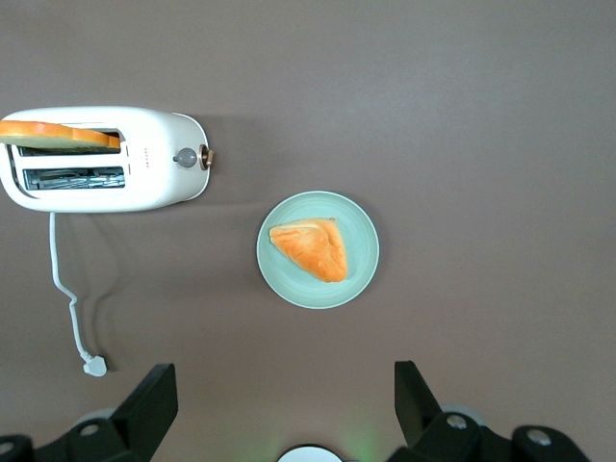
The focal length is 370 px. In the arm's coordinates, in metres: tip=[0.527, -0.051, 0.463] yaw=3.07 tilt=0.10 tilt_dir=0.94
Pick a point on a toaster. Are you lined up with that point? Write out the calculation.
Toaster: pixel (159, 167)
Spot straight below the gripper: (321, 205)
Error right in the picture ≈ -0.190 m
Error up in the picture ≈ 0.071 m
Picture right, in the arm's axes = (cos(yaw), sin(yaw)) = (cos(3.07), sin(3.07)) = (-0.997, 0.072)
Picture up, in the arm's axes = (-sin(yaw), cos(yaw)) = (-0.072, -0.997)
Move = error right × picture right + error up × picture up = -0.190 × (-0.997, 0.072) + 0.071 × (-0.072, -0.997) = (0.184, -0.084) m
Target = tip + move = (0.527, -0.051) + (0.184, -0.084) = (0.711, -0.135) m
Distance to move = √(0.184² + (-0.084)²) = 0.202 m
Lined up (within 0.02 m)? 0.202 ≥ 0.02, so no
